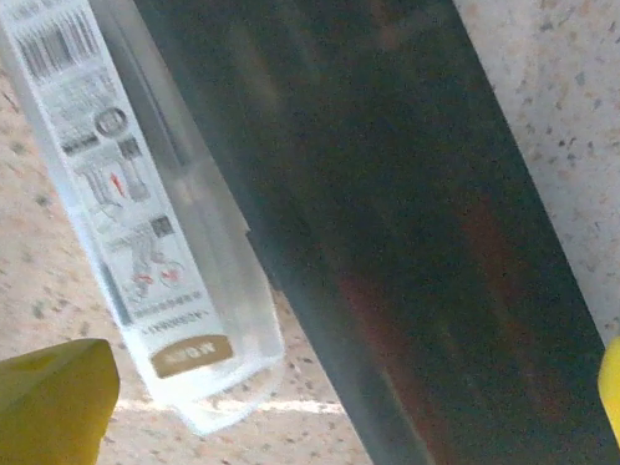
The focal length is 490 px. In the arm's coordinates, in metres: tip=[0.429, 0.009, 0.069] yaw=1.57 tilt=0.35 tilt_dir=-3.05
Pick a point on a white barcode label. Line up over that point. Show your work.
White barcode label: at (155, 288)
Where the gripper would land: (360, 298)
Gap right in the image ~ -0.056 m
Gap up in the image ~ 0.001 m
Image right, in the arm's axes = (cos(yaw), sin(yaw)) = (cos(1.57), sin(1.57)) = (0.001, 1.000)
Image up, in the arm's axes = (-sin(yaw), cos(yaw)) = (-1.000, 0.001)
Move = gap right * image right + gap up * image up = -0.056 * (0.001, 1.000) + 0.001 * (-1.000, 0.001) = (-0.001, -0.056) m
Goal = tip + move = (0.429, 0.009) + (-0.001, -0.056) = (0.428, -0.047) m
Length of the move = sqrt((-0.001)**2 + (-0.056)**2) = 0.056 m
Already lined up (within 0.02 m)? 0.056 >= 0.02, so no
